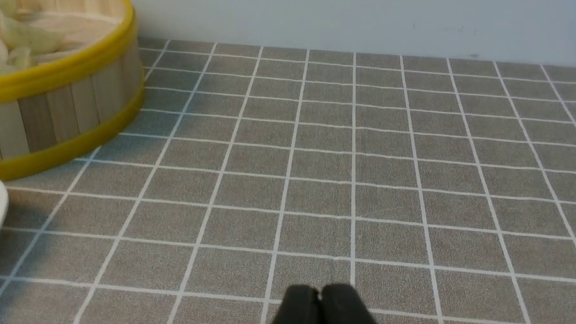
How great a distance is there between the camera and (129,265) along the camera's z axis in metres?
0.335

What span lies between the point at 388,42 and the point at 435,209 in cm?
25.6

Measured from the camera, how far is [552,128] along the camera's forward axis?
48.4 cm

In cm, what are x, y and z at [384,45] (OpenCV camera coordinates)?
(9.9, -11.9, 59.5)

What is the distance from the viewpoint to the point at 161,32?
0.608 m

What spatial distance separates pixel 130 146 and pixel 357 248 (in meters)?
0.193

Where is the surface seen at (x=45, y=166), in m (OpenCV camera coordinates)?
(-0.168, 0.003, 0.408)

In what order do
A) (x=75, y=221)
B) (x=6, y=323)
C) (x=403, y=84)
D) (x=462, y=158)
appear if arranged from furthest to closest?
1. (x=403, y=84)
2. (x=462, y=158)
3. (x=75, y=221)
4. (x=6, y=323)

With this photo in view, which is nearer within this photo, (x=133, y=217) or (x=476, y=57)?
(x=133, y=217)

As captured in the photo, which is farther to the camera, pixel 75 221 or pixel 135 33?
pixel 135 33

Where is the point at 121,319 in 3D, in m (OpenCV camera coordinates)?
(-0.087, 0.082, 0.303)

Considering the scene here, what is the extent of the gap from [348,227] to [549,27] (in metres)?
0.345

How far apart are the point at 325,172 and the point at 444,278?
122mm

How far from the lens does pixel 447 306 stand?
1.038 ft

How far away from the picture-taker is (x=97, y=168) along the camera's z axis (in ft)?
1.357

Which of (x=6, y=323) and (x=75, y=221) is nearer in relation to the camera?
(x=6, y=323)

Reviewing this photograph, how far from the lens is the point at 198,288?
32.2cm

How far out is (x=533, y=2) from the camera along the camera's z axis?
21.99 inches

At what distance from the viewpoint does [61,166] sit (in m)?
0.413

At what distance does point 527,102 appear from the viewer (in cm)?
52.3

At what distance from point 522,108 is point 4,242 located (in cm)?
42.1

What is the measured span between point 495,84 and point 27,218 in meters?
0.420

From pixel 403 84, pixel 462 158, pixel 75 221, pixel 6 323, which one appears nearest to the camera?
pixel 6 323
